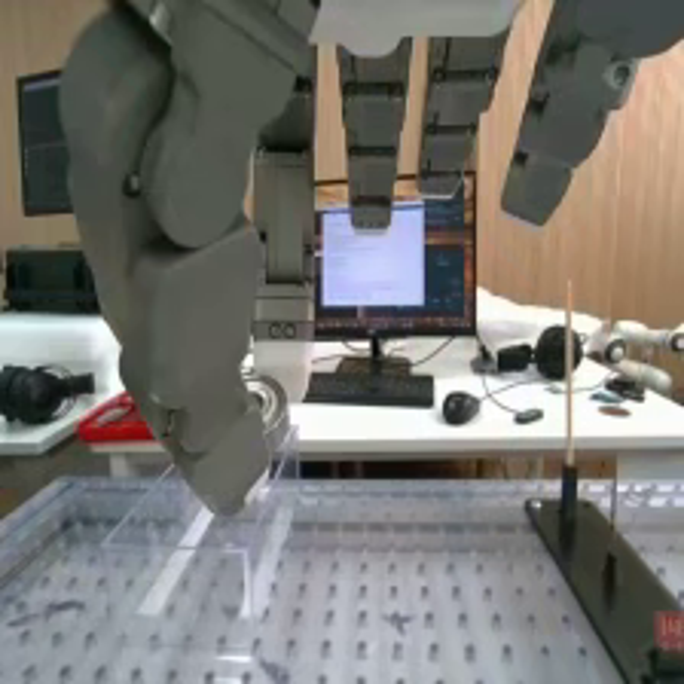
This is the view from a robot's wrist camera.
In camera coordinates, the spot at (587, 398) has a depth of 903 mm.
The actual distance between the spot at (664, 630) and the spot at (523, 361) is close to 859 mm.
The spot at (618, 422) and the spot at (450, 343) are 623 mm apart.
